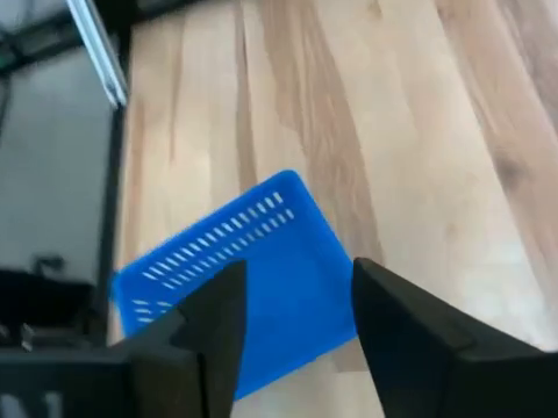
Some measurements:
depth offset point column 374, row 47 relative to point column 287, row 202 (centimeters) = 7.1
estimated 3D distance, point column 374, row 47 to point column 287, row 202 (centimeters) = 18.0
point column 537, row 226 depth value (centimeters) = 25.1
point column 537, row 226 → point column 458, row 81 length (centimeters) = 13.0
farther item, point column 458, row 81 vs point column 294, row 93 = point column 294, row 93
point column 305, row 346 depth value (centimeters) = 26.2
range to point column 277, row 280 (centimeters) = 28.6
